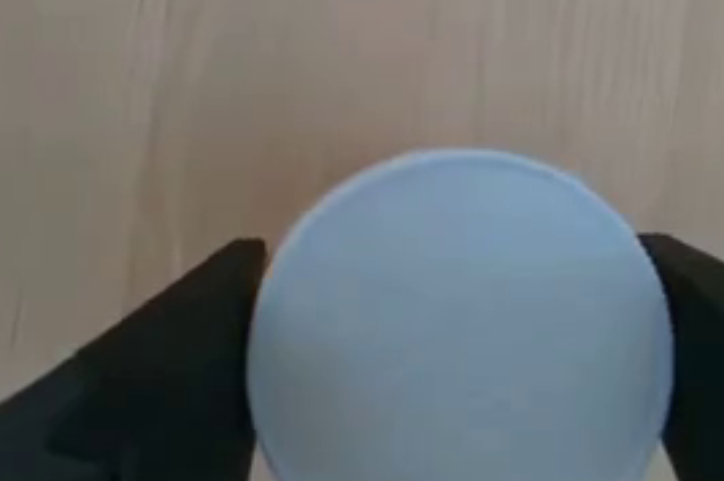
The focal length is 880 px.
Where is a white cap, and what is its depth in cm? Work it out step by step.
Position in the image: (463, 344)
Endpoints: (249, 364), (671, 364)
Size in pixels = 671 - 249 = 422 px
Actual size ≈ 4.4 cm
Distance from the camera = focal length · actual size / size in pixels = 880 · 4.4 / 422 = 9.2 cm
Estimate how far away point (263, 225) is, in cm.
15.7
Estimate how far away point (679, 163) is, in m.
0.161
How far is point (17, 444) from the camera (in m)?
0.060
